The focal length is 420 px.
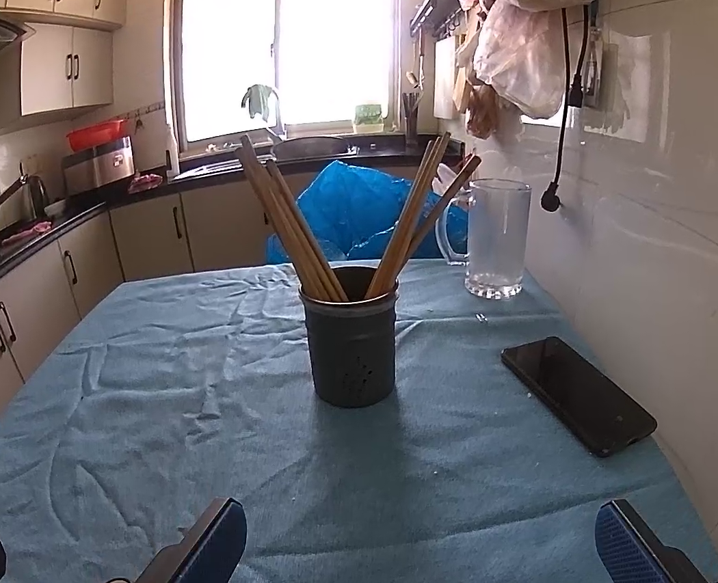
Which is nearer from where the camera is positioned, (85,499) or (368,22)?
(85,499)

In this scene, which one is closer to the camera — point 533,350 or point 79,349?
point 533,350

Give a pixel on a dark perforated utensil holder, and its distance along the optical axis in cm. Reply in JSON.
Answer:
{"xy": [353, 344], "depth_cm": 32.8}

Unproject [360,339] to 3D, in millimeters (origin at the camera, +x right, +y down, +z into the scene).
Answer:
(1, 37, 326)

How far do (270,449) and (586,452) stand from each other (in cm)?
25.4

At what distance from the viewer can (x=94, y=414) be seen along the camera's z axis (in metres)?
0.360

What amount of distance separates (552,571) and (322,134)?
2.148m

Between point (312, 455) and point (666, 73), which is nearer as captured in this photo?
point (312, 455)

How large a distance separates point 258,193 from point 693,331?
0.476 metres

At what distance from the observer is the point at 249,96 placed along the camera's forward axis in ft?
5.648

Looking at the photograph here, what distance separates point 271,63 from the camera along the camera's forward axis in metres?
1.927

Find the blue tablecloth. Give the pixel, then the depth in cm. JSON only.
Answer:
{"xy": [360, 522], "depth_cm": 24.3}

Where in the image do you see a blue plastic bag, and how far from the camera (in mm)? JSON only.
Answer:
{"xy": [360, 208], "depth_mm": 924}

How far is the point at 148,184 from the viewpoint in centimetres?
166.8

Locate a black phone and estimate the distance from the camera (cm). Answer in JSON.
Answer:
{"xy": [579, 396], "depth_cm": 33.2}

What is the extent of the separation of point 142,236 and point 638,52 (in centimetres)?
173.8

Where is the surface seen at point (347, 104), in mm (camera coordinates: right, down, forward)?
(-89, -973, 2019)

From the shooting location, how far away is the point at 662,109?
1.300ft

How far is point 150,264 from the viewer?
1657 mm

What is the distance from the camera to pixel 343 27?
1.844 m

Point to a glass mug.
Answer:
[497,238]

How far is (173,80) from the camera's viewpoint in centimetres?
190.1
